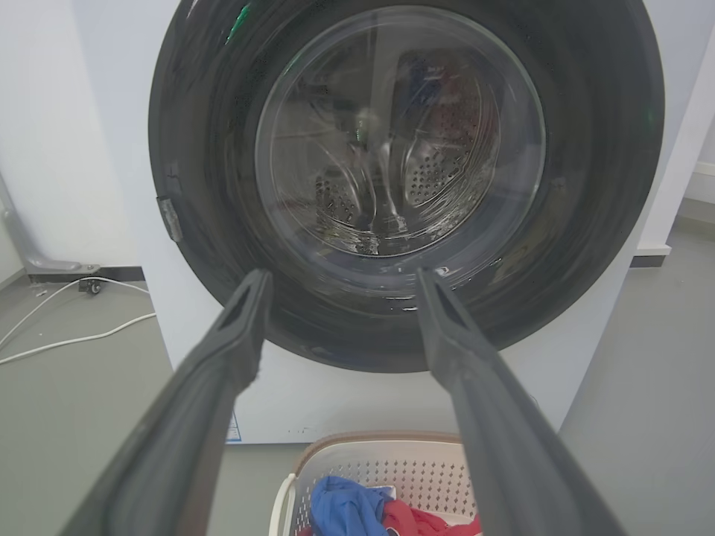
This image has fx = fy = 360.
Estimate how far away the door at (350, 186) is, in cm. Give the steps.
Real span ≈ 49.5 cm
Edge pixels: (155, 186), (650, 186)
Apparent span = 650 − 155 = 495 px
Depth = focal length × real span / apparent span = 360 × 49.5 / 495 = 36.0 cm
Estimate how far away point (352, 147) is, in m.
0.421
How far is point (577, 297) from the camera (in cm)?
41.2
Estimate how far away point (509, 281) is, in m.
0.422
